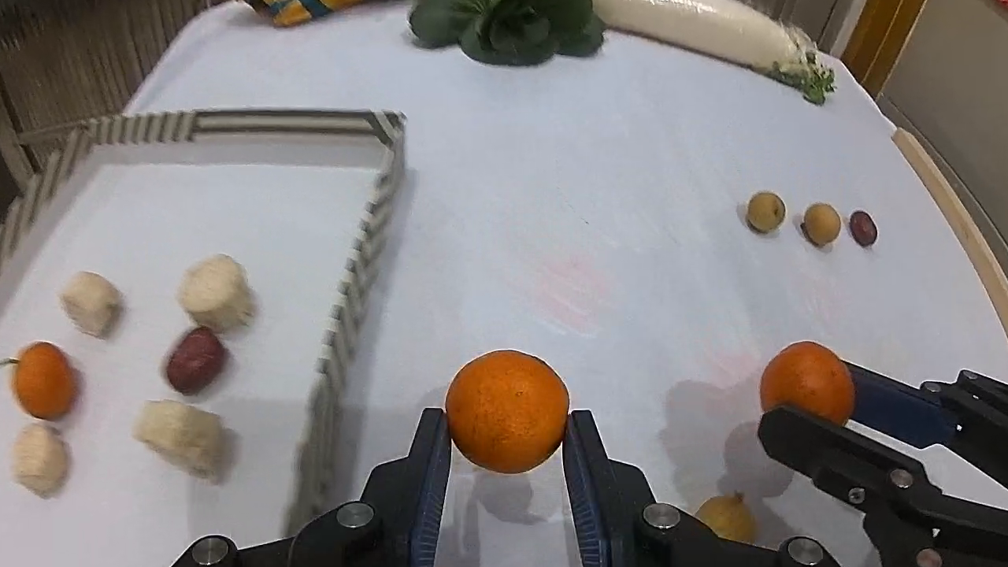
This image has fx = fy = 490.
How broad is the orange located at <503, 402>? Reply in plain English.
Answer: In reality, the orange located at <503, 402> is 2.9 cm wide.
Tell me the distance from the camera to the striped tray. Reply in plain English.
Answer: Along the camera's viewing axis, the striped tray is 23.2 cm out.
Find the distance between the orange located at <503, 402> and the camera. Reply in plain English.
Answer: The orange located at <503, 402> has a depth from the camera of 11.0 cm.
